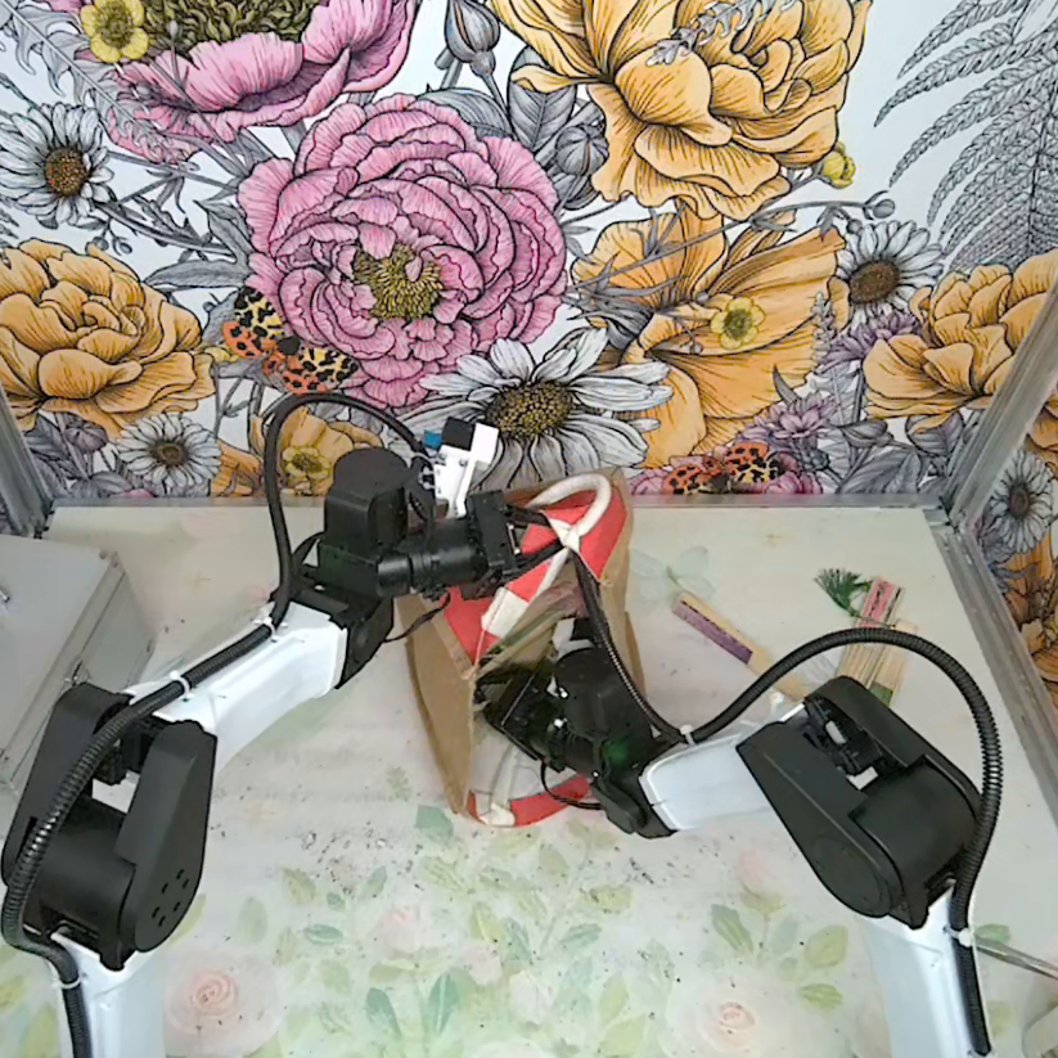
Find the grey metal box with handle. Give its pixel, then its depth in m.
(27, 615), 0.925 m
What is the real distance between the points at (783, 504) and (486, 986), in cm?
73.9
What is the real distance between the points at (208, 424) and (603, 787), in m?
0.670
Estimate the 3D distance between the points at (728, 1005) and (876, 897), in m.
0.338
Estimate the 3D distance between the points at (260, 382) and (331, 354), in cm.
9.4
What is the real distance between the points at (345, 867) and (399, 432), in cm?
41.1
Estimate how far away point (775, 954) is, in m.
0.877
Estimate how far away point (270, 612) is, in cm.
66.5
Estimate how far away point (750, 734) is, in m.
0.623
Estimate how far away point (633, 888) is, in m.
0.917
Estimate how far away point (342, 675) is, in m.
0.710
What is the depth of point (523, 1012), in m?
0.843
